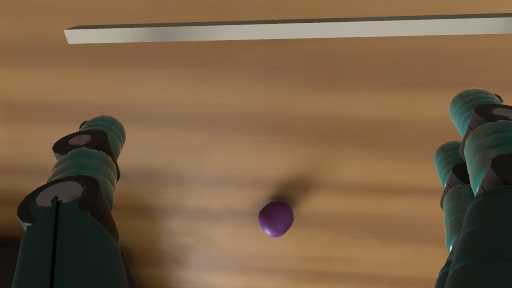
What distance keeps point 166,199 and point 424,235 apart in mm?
220

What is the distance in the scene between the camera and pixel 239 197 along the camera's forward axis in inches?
9.79

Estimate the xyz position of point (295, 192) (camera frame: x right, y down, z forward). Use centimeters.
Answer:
(3.2, 3.9, 24.1)

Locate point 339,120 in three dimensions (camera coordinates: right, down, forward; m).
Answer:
(0.057, -0.016, 0.206)

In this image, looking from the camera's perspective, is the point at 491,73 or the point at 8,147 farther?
the point at 8,147

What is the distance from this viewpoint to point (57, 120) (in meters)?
0.23

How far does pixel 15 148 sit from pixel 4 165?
0.03 m

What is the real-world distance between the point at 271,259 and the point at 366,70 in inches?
7.50

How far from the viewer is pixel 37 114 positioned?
224 mm

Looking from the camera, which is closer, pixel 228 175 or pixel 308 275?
pixel 228 175

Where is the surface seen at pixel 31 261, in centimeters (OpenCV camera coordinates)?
(-4.7, 2.5, 6.3)

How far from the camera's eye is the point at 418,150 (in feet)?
0.70

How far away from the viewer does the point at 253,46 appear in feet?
0.61

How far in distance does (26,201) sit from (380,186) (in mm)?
218

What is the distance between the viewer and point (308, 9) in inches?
6.79

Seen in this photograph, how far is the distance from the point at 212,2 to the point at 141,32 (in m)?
0.06

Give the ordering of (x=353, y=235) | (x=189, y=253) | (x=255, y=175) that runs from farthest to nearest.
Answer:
1. (x=189, y=253)
2. (x=353, y=235)
3. (x=255, y=175)

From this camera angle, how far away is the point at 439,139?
207 mm

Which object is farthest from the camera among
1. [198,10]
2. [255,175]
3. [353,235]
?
[353,235]

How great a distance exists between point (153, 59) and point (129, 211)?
14.3 cm

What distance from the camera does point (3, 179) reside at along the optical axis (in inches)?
10.25

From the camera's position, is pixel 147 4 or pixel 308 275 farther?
pixel 308 275

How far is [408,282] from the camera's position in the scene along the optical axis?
11.24 inches
